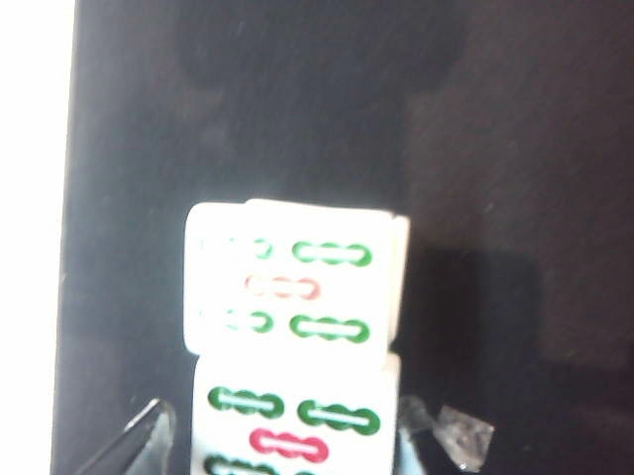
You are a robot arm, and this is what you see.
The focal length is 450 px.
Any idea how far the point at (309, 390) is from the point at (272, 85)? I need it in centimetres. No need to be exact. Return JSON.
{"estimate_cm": 9}
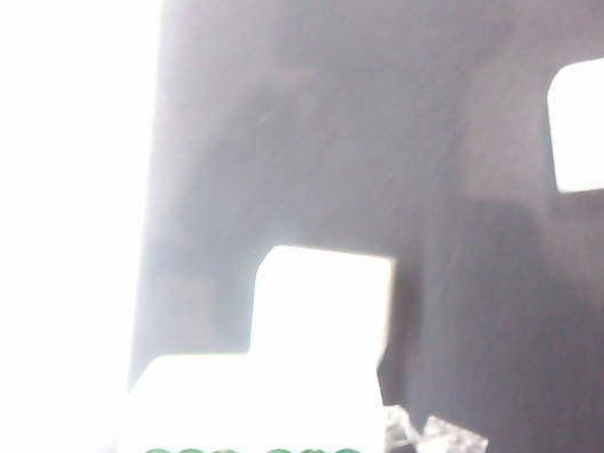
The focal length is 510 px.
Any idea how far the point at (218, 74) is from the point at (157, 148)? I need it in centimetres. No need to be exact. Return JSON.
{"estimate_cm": 4}
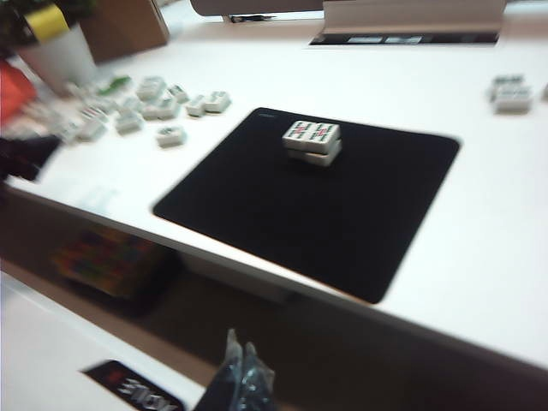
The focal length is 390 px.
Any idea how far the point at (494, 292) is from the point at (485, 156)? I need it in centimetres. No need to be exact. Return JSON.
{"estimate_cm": 21}
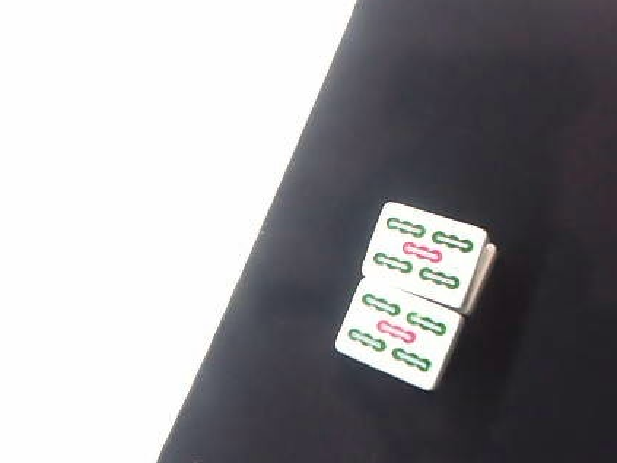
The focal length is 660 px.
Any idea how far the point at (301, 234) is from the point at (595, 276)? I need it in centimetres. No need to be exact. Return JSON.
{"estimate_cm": 14}
